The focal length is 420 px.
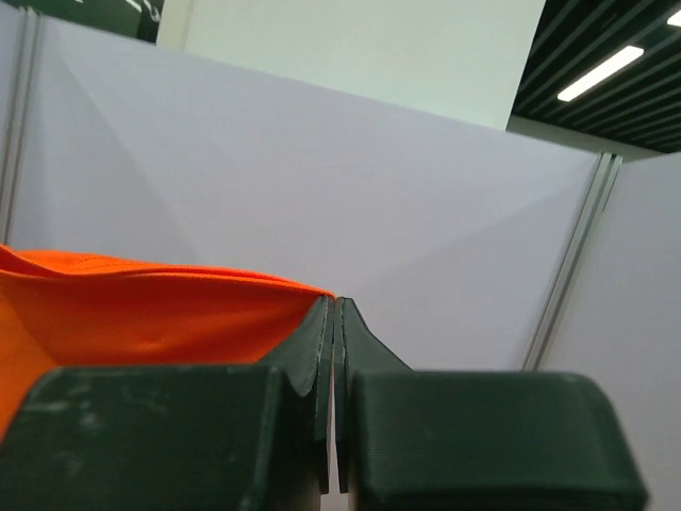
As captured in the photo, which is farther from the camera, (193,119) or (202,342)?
(193,119)

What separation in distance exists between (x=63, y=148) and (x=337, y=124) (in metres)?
0.614

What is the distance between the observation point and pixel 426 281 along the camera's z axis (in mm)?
822

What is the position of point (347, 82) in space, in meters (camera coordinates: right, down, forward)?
(0.013, -0.414, 0.996)

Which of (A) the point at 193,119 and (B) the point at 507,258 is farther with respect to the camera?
(A) the point at 193,119

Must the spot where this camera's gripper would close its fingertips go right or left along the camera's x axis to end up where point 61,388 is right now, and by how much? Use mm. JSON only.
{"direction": "left", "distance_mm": 20}

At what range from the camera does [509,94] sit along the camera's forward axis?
942mm

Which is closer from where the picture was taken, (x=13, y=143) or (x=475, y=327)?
(x=475, y=327)

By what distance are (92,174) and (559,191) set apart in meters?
0.960

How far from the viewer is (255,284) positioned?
0.519 ft

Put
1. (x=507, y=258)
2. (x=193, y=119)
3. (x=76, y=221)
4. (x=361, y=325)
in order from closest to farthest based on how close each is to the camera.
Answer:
1. (x=361, y=325)
2. (x=507, y=258)
3. (x=193, y=119)
4. (x=76, y=221)

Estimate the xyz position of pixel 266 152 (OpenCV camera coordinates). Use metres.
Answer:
(-0.153, -0.207, 0.844)

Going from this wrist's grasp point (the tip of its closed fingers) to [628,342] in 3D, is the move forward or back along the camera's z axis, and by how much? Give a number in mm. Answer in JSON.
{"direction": "forward", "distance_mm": 445}

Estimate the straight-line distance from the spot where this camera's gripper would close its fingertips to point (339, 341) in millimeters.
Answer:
50

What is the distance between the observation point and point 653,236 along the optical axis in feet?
1.979

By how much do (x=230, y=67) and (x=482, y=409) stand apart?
3.021 ft

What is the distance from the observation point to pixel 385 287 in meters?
0.838

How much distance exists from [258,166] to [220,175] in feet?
0.275

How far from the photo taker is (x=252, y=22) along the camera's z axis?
102.1cm

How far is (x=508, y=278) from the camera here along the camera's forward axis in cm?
79.4

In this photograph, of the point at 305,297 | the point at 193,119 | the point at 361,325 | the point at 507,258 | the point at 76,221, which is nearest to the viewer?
the point at 361,325

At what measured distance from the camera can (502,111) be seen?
0.949 m

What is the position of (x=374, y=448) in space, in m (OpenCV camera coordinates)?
(0.002, 0.015, 0.032)

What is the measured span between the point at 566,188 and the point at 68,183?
1.031 meters

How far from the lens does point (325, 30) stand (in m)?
0.989

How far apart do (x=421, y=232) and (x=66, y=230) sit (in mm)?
787

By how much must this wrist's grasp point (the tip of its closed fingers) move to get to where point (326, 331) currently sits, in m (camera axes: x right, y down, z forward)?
(-0.001, 0.002, -0.043)
